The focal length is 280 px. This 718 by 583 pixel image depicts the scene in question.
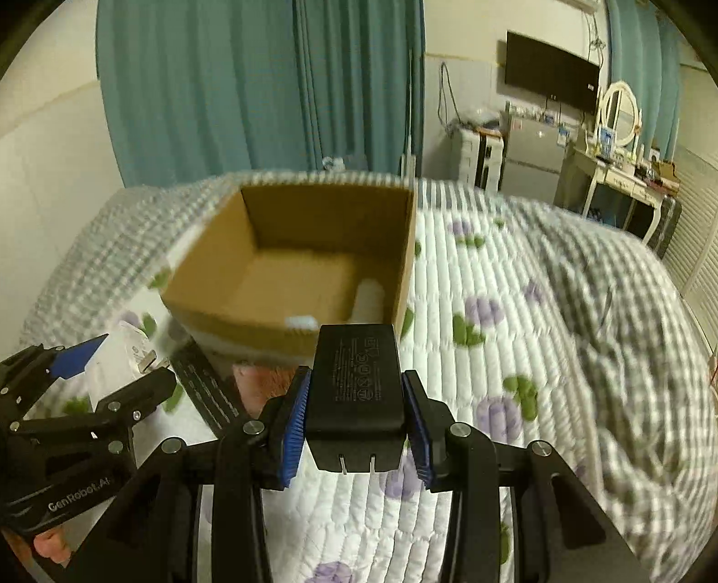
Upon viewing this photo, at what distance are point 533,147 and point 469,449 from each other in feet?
6.07

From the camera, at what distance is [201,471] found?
0.185ft

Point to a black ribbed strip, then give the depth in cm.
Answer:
(207, 387), 25.7 cm

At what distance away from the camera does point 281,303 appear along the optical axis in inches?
13.26

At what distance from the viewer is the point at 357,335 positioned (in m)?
0.12

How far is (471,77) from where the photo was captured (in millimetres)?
1403

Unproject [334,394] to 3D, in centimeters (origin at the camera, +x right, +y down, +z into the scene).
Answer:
(-0.9, 3.8, 9.9)

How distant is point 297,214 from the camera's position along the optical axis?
346mm

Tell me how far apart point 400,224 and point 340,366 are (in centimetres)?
25.4

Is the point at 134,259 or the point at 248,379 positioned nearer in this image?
the point at 248,379

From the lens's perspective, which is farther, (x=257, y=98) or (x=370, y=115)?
(x=370, y=115)

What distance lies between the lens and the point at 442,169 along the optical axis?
6.361 feet

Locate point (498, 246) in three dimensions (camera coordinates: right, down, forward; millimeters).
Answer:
(198, -66, 363)

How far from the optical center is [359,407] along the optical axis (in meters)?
0.09

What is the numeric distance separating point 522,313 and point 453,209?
9.32 inches

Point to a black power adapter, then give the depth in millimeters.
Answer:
(355, 387), 102 millimeters

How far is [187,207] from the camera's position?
18.73 inches

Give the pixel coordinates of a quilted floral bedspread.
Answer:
(517,315)

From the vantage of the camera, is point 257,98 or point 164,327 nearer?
point 164,327

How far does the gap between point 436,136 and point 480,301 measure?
6.326ft
